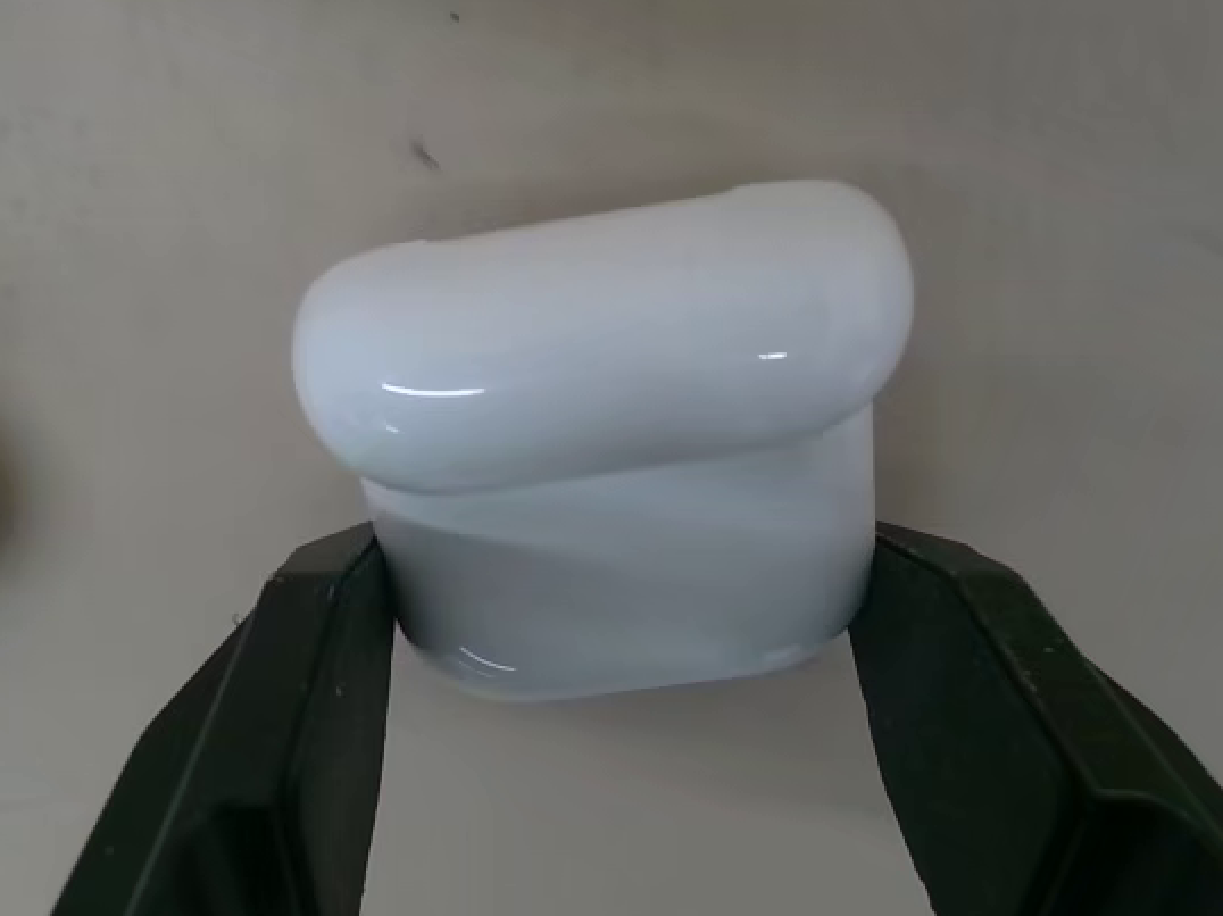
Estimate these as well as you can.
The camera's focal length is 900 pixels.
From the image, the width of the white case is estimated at 4.7 cm.
